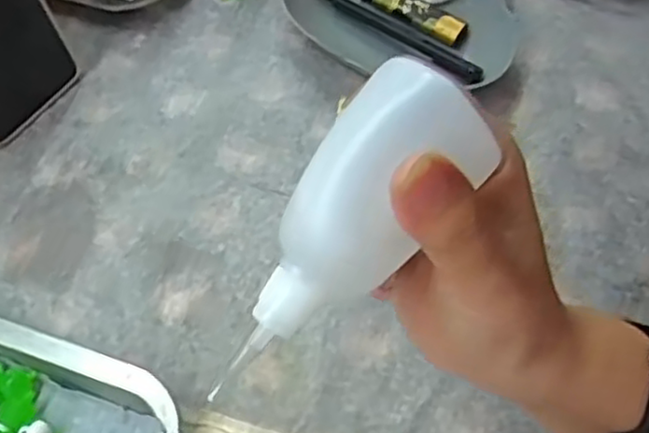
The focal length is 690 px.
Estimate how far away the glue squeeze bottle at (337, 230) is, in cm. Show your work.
Edges: (207, 399), (486, 119)
True size ≈ 10.5 cm
Apparent size = √((486 - 207)² + (399 - 119)²) = 395 px
Distance from the camera = focal length × true size / apparent size = 690 × 10.5 / 395 = 18.3 cm
